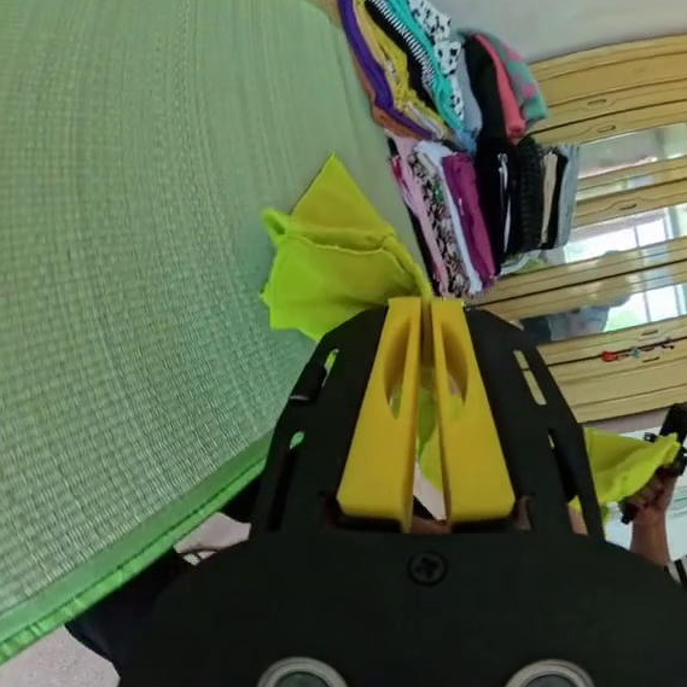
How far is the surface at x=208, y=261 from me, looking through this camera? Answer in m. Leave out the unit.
0.30
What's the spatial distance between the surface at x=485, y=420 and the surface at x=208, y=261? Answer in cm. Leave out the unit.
30
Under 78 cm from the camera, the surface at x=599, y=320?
no
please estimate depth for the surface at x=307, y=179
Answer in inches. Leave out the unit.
17
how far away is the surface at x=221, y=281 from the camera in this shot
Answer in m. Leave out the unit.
0.32
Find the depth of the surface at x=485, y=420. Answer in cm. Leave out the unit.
7
